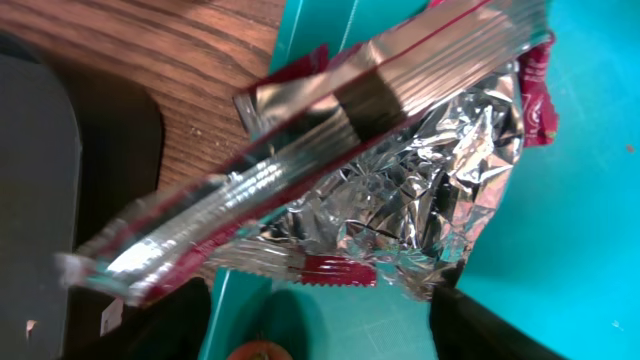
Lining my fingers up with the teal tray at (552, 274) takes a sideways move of 75 millimeters to the right.
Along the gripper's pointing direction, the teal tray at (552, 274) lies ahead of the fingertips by 9 millimeters.
